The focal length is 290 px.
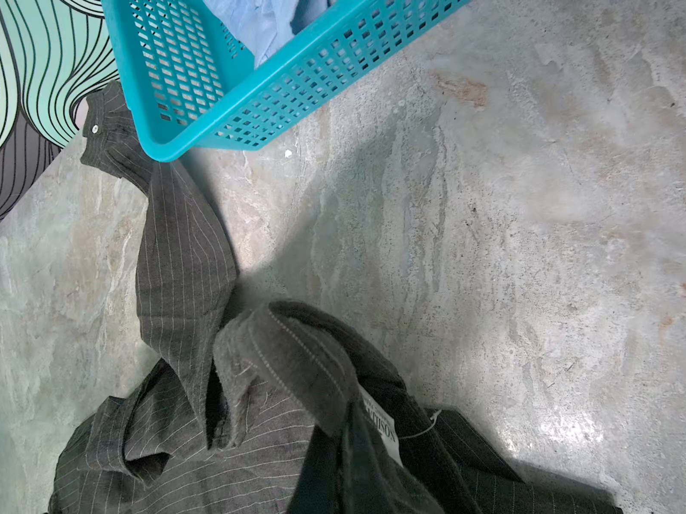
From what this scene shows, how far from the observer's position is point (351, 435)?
75 millimetres

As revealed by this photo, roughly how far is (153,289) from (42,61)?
1.129 ft

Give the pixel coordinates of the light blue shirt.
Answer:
[267, 22]

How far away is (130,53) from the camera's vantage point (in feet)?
0.803

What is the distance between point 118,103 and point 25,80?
0.118 meters

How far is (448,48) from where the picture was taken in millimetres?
248

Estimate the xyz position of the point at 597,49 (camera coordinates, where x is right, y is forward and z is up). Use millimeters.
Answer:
(184, 211, 141)

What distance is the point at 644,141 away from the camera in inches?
7.90

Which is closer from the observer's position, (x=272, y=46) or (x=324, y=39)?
(x=324, y=39)

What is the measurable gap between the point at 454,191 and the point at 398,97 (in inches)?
3.82

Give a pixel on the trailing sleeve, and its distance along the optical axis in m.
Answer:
(182, 267), 0.316 m

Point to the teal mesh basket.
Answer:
(227, 102)

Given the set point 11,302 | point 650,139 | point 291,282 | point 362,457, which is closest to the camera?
point 362,457

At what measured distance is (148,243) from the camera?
1.046 ft

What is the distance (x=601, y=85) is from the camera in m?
0.210

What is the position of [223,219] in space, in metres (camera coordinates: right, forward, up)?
(-0.140, 0.336, 0.042)

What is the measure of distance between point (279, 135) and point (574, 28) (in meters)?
0.260

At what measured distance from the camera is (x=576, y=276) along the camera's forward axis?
213 mm

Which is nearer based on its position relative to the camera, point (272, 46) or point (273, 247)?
point (272, 46)

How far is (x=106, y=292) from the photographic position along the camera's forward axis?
1.359 ft
